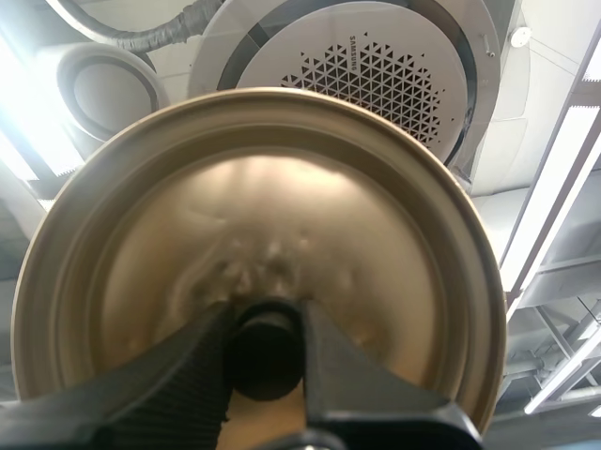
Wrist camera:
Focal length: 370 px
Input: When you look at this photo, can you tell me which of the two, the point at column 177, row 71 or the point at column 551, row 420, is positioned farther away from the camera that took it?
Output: My answer is the point at column 551, row 420.
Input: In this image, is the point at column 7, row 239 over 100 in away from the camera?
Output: No
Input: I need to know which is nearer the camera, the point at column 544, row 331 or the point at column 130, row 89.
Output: The point at column 130, row 89, I think.
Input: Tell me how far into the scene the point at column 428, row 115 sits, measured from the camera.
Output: That's 38.8 in.
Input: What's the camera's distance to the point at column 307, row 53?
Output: Somewhere near 35.0 in.
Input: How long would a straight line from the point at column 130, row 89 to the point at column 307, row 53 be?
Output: I get 20.4 in.
